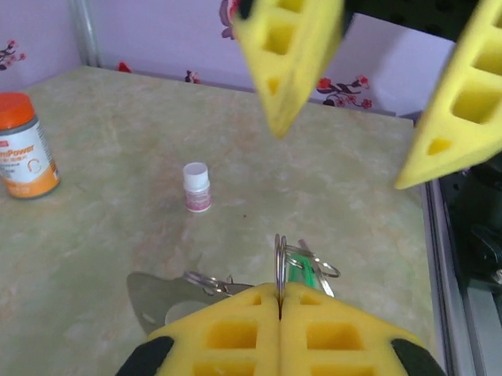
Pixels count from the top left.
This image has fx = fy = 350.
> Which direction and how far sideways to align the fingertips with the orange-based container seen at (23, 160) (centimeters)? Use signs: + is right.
-27.2
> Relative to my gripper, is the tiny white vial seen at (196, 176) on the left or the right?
left
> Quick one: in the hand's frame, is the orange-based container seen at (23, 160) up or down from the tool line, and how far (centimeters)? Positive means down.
9.5
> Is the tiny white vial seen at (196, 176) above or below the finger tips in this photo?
above
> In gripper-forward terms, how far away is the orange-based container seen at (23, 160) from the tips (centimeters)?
24.8
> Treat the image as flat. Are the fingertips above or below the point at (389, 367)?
above
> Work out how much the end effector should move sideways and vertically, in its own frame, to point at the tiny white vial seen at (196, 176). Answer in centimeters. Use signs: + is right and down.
(-8.9, 11.1)
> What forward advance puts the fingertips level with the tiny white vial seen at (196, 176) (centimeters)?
24.7
